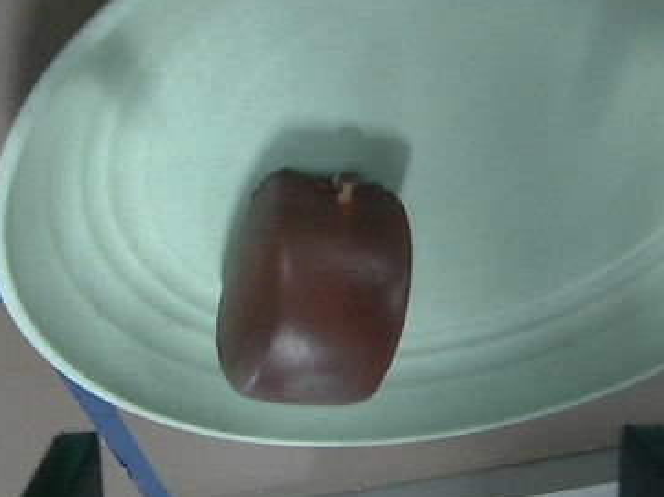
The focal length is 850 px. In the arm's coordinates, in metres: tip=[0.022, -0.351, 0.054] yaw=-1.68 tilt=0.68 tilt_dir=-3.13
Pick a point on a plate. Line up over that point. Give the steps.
Plate: pixel (584, 35)
Where the gripper would land: (335, 327)
Error right in the image ≈ 0.058 m
Error up in the image ≈ 0.044 m
Image right, in the arm's axes = (cos(yaw), sin(yaw)) = (cos(-1.68), sin(-1.68)) = (-0.109, -0.994)
Image up, in the arm's axes = (-sin(yaw), cos(yaw)) = (0.994, -0.109)
Move = error right × image right + error up × image up = 0.058 × (-0.109, -0.994) + 0.044 × (0.994, -0.109) = (0.037, -0.062) m
Goal = tip + move = (0.022, -0.351) + (0.037, -0.062) = (0.059, -0.413) m
Distance to move = √(0.037² + (-0.062)²) = 0.072 m
Lined up before the move (within 0.02 m)? 0.072 ≥ 0.02, so no
